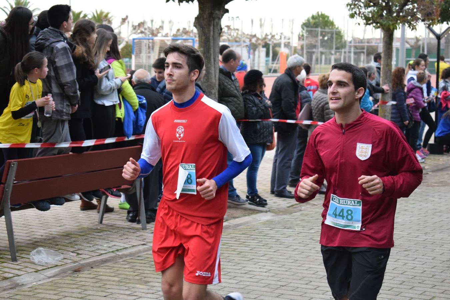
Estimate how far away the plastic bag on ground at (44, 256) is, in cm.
1147.3
